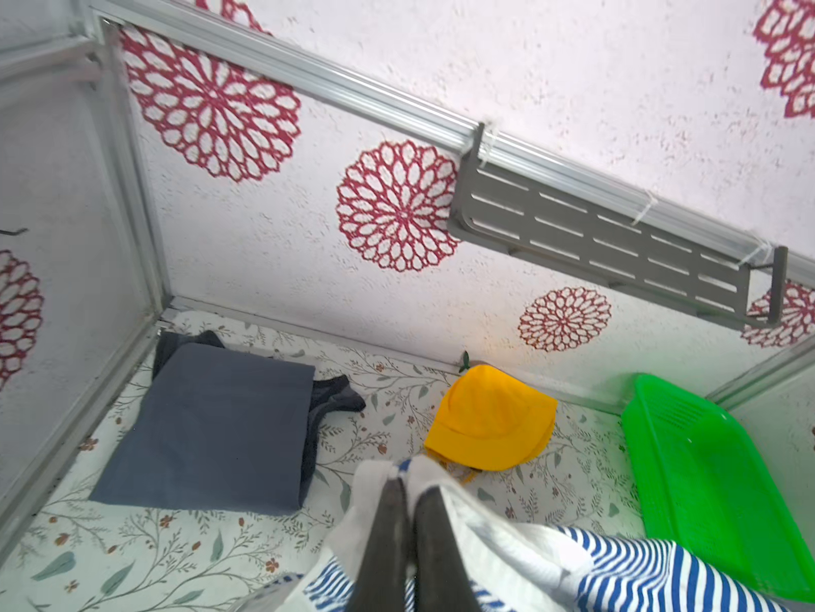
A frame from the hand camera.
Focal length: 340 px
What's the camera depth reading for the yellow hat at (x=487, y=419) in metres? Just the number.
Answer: 0.621
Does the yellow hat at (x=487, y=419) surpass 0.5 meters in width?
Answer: Nope
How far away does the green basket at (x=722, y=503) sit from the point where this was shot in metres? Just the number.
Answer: 0.689
